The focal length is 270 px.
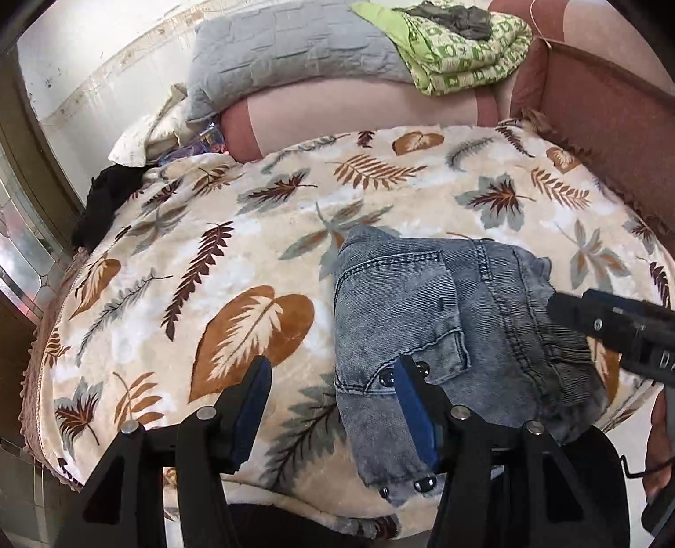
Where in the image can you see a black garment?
(103,201)

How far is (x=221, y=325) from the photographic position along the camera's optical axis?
10.87 inches

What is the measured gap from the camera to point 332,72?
54.4 centimetres

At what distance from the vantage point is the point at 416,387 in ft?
0.302

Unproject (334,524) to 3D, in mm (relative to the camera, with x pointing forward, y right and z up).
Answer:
(156, -1, -212)

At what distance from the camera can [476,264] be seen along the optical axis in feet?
0.710

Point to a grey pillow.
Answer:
(287, 51)

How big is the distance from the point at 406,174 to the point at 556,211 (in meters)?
0.273

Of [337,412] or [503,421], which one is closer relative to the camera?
[503,421]

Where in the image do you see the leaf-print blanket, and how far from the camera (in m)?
[226, 263], 0.356 m

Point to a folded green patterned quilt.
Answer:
[463, 43]

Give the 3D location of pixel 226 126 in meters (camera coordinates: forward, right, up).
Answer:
(0.614, -0.299, 0.410)

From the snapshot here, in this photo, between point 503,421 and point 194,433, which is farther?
point 503,421

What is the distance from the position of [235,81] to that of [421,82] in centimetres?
45.5

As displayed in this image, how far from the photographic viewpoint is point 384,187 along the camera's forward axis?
1.382 feet

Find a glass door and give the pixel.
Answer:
(6, 236)

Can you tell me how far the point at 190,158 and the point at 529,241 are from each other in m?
0.780

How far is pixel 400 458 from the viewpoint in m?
0.133

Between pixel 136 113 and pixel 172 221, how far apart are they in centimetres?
73.3

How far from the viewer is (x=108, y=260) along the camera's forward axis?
0.388 metres

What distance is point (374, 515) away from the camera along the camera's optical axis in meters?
0.162

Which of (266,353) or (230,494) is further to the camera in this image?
(266,353)
